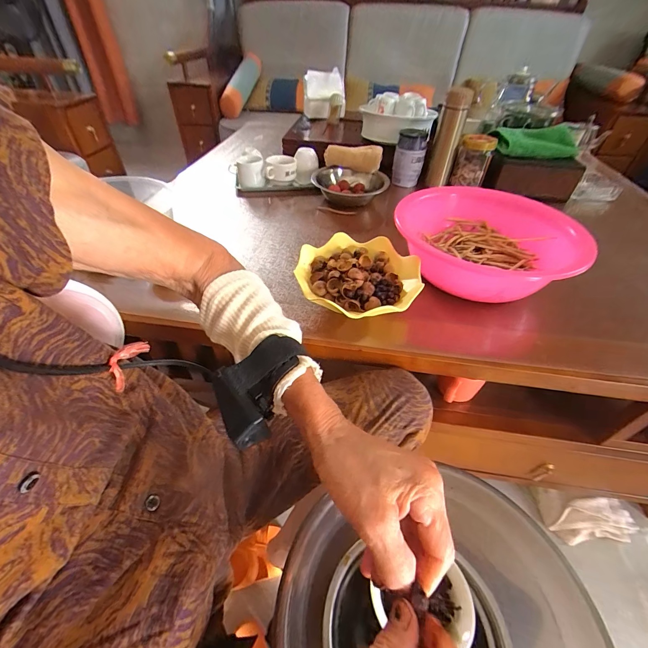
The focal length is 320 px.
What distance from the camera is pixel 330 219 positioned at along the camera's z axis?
795 mm

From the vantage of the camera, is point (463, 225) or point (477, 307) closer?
point (477, 307)

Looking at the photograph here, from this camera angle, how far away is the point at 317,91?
1.179 meters

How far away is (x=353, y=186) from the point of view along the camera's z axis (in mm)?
880

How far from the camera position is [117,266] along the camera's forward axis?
0.789 feet

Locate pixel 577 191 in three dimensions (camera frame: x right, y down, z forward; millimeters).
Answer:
(711, -373, 891)

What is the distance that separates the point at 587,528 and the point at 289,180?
111.3cm

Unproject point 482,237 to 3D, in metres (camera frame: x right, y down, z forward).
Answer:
(0.320, -0.175, 0.639)

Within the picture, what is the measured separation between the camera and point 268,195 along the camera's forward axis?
893 millimetres

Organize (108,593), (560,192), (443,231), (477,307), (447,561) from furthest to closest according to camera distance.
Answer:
(560,192), (443,231), (477,307), (108,593), (447,561)

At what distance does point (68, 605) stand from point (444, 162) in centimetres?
112.8

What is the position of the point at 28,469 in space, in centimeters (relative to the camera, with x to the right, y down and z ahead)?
(-17.4, 8.5, 18.7)

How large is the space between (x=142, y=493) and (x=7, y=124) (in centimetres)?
26.2

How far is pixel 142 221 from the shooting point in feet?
0.810

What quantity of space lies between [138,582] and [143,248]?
0.261 m

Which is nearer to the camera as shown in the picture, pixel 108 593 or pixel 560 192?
pixel 108 593

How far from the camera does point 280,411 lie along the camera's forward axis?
0.269 meters

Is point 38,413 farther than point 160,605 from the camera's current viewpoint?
No

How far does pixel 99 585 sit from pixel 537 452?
0.705m

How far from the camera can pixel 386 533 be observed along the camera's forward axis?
17.8 centimetres

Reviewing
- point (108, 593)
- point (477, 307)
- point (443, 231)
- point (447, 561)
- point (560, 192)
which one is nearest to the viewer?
point (447, 561)

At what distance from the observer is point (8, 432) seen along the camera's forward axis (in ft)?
0.568

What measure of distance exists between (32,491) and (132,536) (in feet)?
0.276
